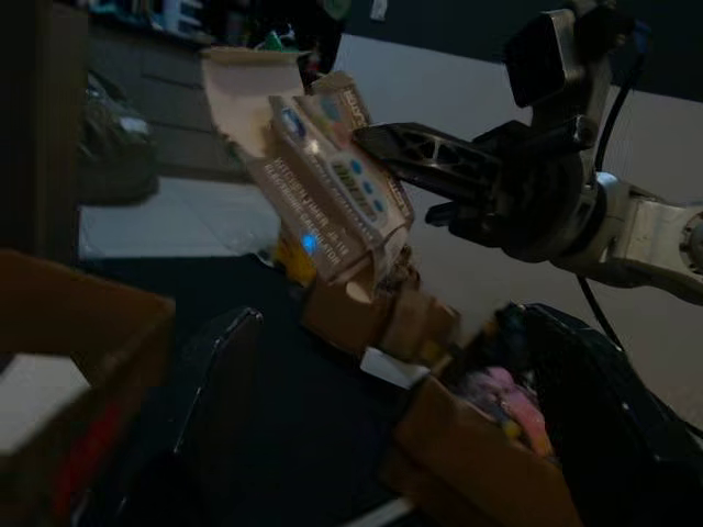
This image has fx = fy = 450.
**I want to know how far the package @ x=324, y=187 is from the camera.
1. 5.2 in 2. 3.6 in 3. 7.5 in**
3. 7.5 in

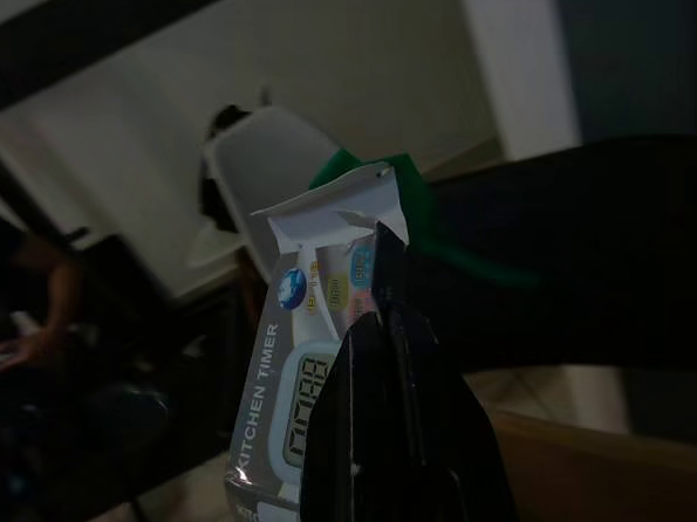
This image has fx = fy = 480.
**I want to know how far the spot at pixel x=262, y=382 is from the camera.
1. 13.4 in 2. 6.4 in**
2. 6.4 in

